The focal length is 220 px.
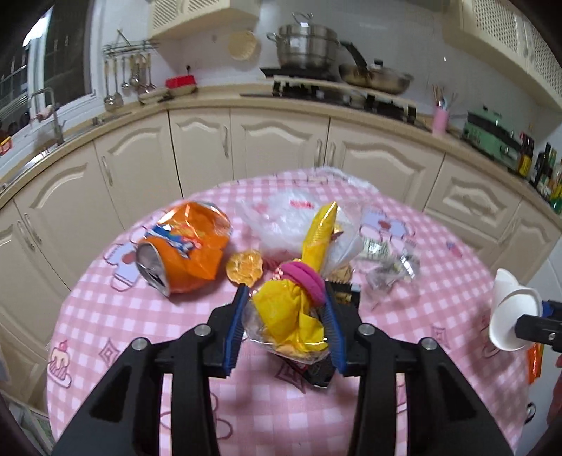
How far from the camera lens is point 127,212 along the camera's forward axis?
85.6 cm

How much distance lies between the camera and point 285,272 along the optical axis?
10.2 cm

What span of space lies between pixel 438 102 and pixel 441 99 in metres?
0.038

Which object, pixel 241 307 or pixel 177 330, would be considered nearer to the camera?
pixel 241 307

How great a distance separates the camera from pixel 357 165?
0.699 meters

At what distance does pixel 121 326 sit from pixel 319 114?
74.8 cm

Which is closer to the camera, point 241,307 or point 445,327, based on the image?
point 241,307

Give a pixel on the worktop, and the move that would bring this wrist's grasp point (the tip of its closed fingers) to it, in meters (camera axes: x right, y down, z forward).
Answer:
[115,308], offset (-0.165, 0.039, 0.027)

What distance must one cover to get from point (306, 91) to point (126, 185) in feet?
2.978

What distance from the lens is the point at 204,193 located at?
0.314 metres

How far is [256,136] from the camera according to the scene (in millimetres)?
789

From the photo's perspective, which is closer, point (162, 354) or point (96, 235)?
point (162, 354)

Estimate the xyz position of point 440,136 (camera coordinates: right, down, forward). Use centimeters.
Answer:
(55.6, -34.5, 55.5)

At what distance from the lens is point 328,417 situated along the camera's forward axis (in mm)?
110

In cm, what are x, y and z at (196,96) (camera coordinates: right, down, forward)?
(-48.8, -78.4, 97.1)

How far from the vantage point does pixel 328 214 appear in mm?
139

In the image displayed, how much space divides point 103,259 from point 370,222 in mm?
357

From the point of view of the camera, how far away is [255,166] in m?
0.876
